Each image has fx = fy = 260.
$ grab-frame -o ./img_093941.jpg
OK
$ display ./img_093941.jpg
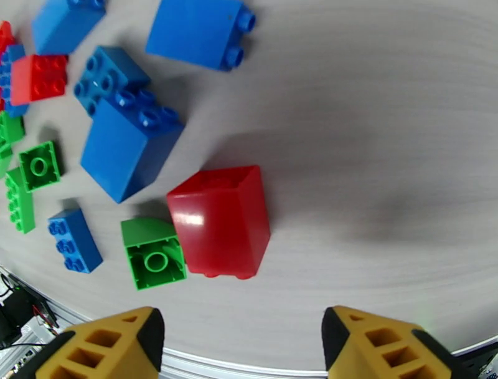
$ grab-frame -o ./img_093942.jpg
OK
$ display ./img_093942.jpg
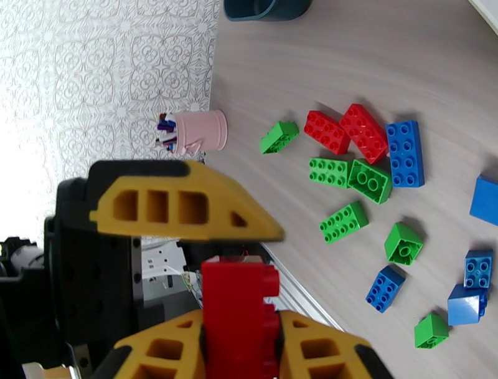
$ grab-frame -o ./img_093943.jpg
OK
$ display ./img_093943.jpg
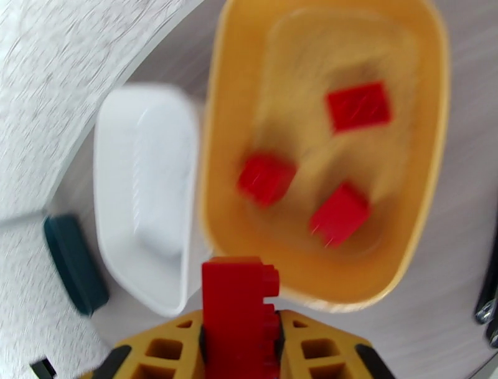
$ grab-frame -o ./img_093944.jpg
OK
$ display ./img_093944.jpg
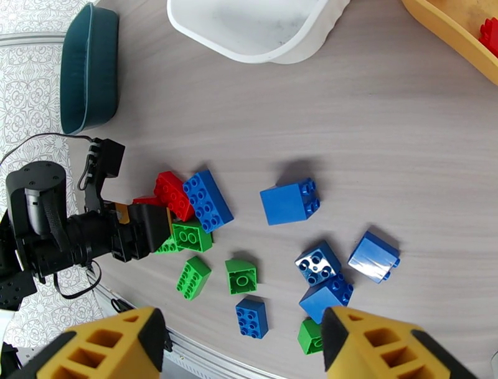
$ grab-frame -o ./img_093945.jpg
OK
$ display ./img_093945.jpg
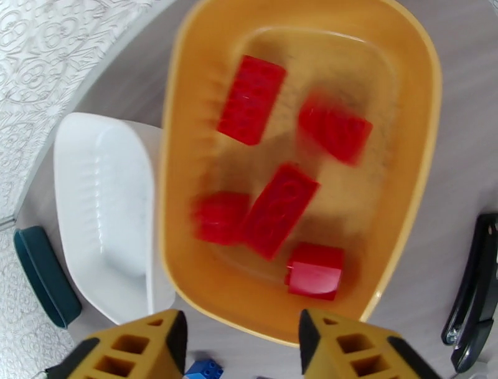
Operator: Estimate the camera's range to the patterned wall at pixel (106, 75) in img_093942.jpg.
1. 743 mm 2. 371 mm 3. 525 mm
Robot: 3
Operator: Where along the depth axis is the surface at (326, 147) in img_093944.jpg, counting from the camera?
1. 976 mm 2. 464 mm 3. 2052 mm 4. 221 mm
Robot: 4
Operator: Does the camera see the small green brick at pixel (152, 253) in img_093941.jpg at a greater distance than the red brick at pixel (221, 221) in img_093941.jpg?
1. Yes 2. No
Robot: 1
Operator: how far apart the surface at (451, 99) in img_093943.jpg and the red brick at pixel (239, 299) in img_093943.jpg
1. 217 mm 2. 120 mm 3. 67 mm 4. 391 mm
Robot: 1
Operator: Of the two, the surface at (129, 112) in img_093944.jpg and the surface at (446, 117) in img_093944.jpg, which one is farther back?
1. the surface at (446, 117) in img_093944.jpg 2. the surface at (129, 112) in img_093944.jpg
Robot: 2
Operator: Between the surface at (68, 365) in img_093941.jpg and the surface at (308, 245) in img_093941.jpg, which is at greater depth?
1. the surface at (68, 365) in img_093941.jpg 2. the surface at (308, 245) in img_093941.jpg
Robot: 2
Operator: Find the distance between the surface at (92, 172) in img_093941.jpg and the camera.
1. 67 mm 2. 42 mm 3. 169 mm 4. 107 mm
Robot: 4
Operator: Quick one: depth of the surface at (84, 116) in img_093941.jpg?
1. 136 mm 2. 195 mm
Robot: 1
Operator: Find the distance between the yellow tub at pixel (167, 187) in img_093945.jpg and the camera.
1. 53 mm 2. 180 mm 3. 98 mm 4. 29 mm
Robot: 2
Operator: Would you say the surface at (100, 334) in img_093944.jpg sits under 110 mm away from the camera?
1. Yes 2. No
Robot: 1
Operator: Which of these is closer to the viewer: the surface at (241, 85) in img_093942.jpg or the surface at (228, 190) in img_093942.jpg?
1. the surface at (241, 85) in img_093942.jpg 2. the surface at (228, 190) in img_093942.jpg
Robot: 2
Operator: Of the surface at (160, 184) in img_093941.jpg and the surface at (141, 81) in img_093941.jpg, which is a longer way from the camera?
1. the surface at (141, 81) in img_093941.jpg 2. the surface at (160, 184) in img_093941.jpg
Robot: 2
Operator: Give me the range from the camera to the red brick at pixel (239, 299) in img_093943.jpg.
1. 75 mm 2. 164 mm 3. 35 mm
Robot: 1
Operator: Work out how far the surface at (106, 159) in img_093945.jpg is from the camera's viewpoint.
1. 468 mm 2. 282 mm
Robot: 2
